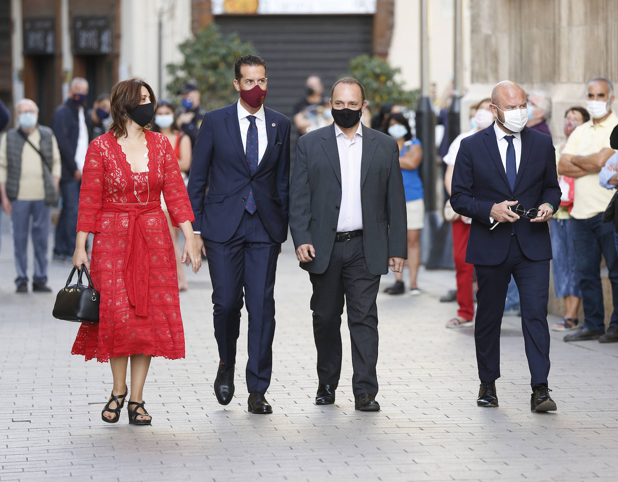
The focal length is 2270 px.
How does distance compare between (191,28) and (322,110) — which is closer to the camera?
(322,110)

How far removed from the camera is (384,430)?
12.7 m

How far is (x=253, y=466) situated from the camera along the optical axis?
1130 cm

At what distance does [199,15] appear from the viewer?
5059 centimetres

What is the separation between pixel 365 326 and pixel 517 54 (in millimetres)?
12652

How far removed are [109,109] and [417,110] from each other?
4.50 metres

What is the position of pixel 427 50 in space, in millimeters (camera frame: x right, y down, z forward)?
(1656, -2675, 31781)

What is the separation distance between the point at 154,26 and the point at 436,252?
22.5 metres

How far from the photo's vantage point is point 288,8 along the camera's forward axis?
51.3 metres

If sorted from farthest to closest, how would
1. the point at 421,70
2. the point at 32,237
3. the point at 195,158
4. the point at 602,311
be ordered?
the point at 421,70, the point at 32,237, the point at 602,311, the point at 195,158

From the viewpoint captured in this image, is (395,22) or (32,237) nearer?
(32,237)

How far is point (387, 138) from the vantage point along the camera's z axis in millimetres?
14016

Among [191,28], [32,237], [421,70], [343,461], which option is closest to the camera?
[343,461]

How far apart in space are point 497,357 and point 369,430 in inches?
64.5

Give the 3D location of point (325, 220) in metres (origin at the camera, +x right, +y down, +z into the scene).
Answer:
(0.10, -0.13, 13.74)

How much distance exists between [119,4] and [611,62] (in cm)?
3101

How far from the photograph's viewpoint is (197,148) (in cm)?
1396

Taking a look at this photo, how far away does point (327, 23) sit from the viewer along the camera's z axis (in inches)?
2048

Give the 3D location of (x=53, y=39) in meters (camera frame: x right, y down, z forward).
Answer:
(-6.20, -4.90, 55.06)

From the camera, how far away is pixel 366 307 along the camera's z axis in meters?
13.9

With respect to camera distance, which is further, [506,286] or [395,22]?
[395,22]

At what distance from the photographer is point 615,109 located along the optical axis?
68.5 ft

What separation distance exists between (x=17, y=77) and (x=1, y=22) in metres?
1.74
